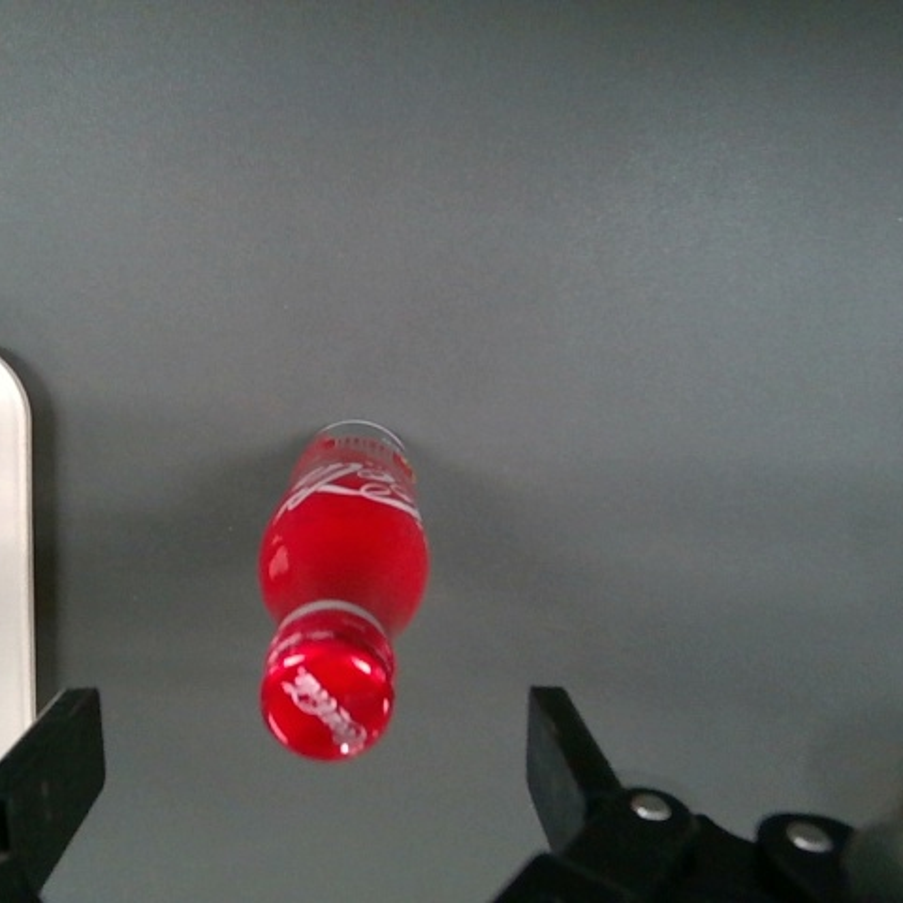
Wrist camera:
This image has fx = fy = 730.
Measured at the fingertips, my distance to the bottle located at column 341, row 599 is 2.8 centimetres.
